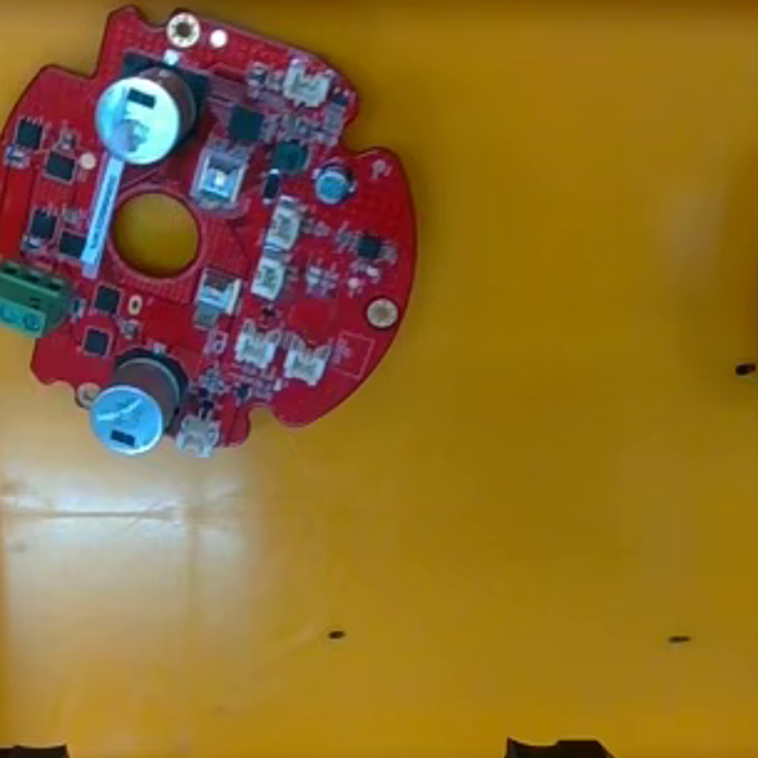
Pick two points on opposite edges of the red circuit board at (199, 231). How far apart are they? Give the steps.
Real size ≈ 7.1 cm
Edge pixels: (158, 354), (265, 41)
Apparent size = √((265 − 158)² + (354 − 41)²) = 331 px
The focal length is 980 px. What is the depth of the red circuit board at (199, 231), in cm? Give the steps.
Depth = focal length × real size / apparent size = 980 × 7.1 / 331 = 21.0 cm
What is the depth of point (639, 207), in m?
0.213
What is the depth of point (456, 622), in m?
0.266
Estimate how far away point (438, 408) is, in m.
0.235
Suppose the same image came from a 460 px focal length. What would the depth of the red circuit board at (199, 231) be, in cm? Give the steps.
Depth = focal length × real size / apparent size = 460 × 7.1 / 331 = 9.9 cm
